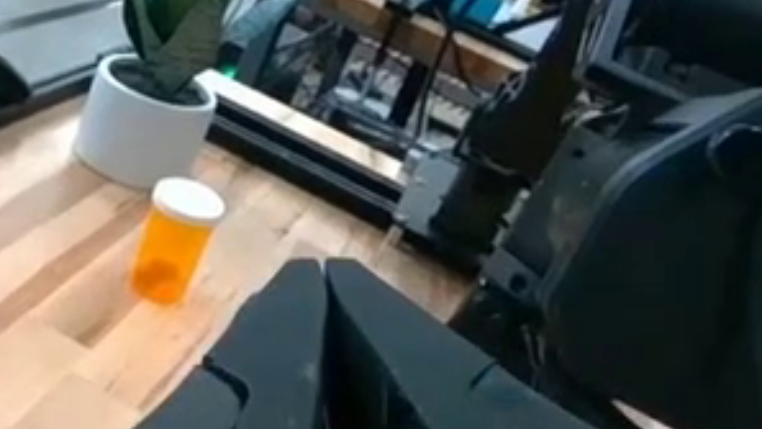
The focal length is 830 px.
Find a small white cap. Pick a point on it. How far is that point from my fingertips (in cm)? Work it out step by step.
Where the fingertips would meet: at (336, 301), depth ≈ 11.0 cm
Small white cap: at (183, 196), depth ≈ 51.8 cm
Forward = object depth - fingertip depth = 51.8 - 11.0 = 40.8 cm
Right of the fingertips ≈ -5.7 cm
Down from the fingertips ≈ 0.6 cm
Straight-line distance = √(forward² + right² + down²) = √(40.8² + (-5.7)² + 0.6²) = 41.2 cm
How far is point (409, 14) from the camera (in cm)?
174.3
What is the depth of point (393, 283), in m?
0.67
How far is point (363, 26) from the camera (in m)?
1.78
